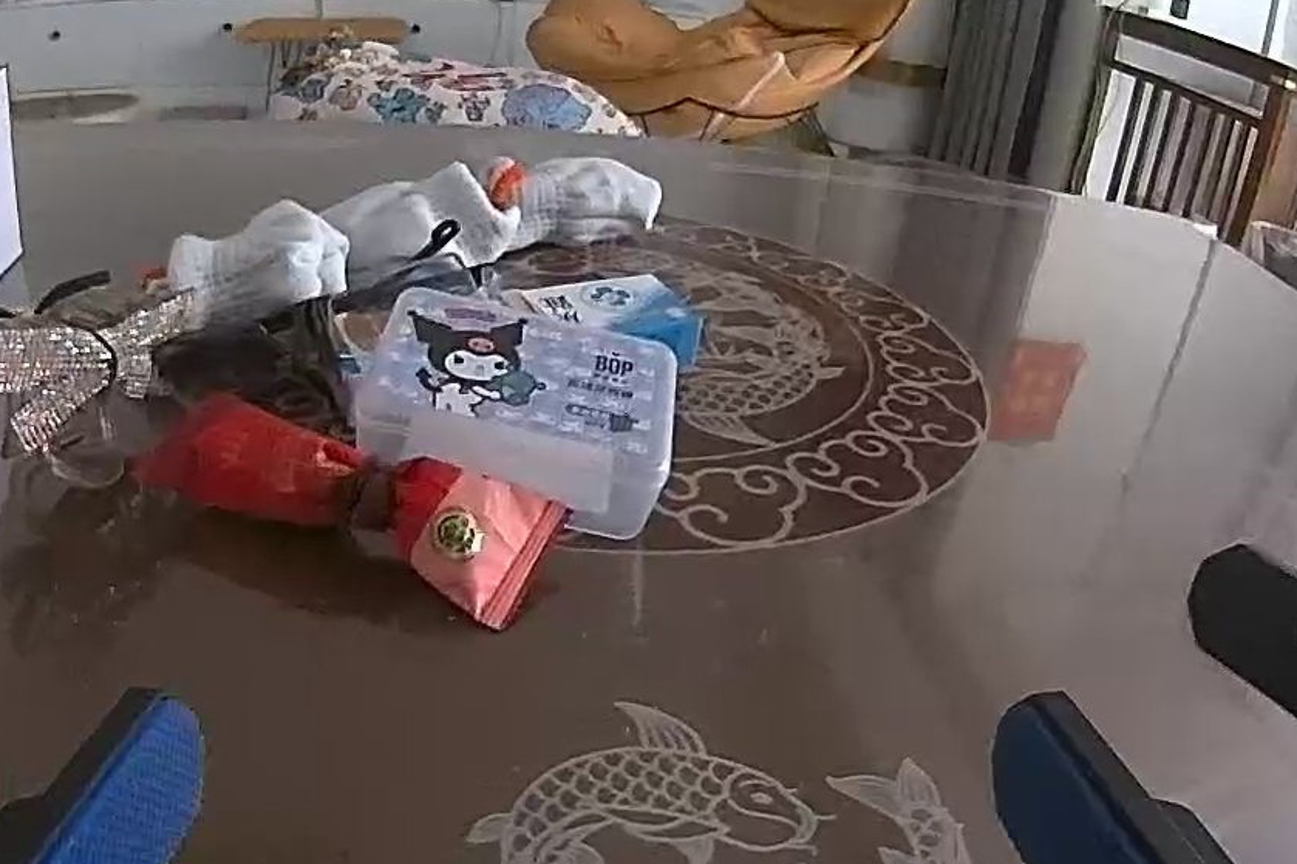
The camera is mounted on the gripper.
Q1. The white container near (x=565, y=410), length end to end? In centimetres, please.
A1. Roughly 9 cm at its longest.

